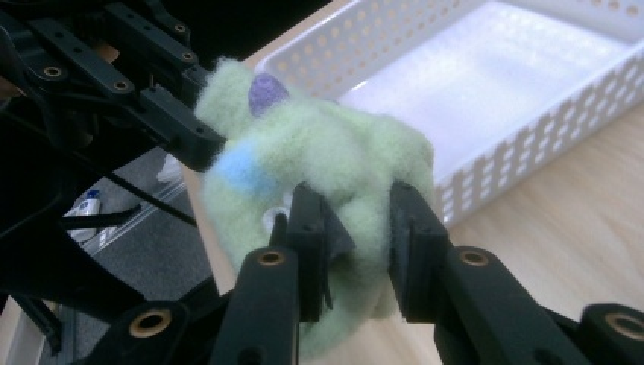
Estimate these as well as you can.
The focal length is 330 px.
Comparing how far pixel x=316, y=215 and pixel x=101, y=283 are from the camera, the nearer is pixel x=316, y=215.
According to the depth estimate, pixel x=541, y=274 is 20.5 centimetres from the camera.
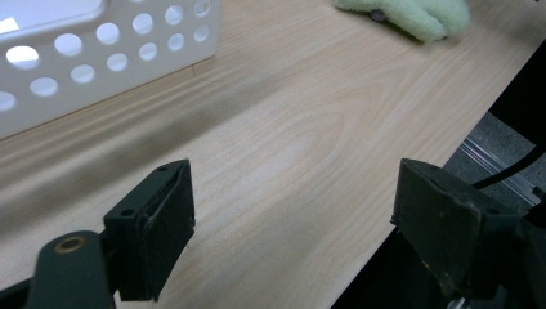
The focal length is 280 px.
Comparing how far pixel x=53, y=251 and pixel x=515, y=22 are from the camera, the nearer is pixel x=53, y=251.
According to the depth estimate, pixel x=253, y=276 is 11.3 centimetres from the camera.
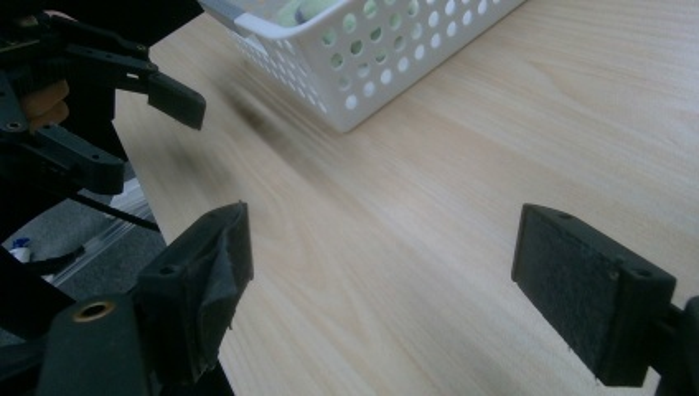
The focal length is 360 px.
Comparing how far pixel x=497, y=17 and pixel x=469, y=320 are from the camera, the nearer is pixel x=469, y=320.
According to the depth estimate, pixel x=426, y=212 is 19.2 centimetres from the camera.
